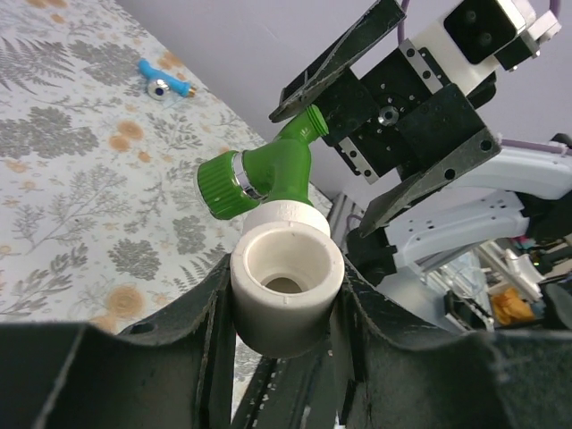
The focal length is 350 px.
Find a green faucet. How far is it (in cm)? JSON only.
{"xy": [237, 180], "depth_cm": 19.4}
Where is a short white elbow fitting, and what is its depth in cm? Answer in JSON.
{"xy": [287, 263], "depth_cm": 12.3}
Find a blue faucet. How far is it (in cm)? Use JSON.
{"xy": [183, 88], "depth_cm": 67.4}
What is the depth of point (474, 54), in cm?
24.7
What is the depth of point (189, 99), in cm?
69.8
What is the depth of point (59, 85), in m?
0.512
